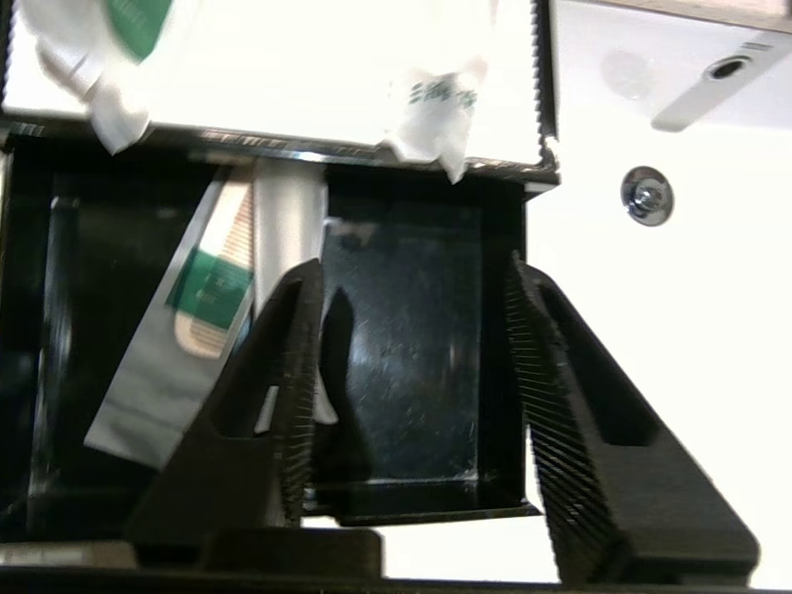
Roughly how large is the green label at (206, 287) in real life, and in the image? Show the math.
True span ≈ 2.8 cm
Opposite edges: (180, 275), (241, 303)
Apparent span = √((241 - 180)² + (303 - 275)²) = 67 px
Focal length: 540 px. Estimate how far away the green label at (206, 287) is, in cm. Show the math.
Depth = focal length × true span / apparent span = 540 × 2.8 / 67 = 22.6 cm
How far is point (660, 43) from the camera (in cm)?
39.9
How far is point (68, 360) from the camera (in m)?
0.217
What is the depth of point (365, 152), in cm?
20.3
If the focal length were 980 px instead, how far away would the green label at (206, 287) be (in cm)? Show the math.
Depth = focal length × true span / apparent span = 980 × 2.8 / 67 = 41.0 cm
